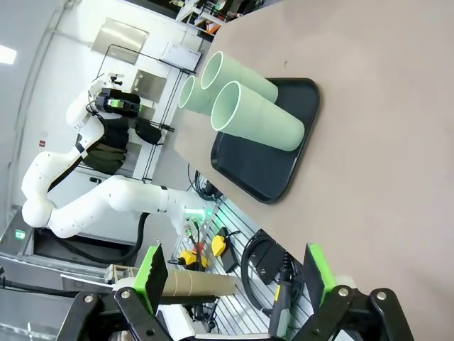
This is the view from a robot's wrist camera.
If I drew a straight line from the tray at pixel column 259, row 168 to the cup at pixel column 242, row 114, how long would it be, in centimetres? Estimated: 19.6 cm.
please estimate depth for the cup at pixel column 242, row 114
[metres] Roughly 0.379 m from the viewpoint.
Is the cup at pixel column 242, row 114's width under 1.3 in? No.
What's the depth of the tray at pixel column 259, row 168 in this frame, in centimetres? The depth is 55.4 cm.
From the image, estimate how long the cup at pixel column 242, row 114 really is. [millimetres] About 170 mm, I think.
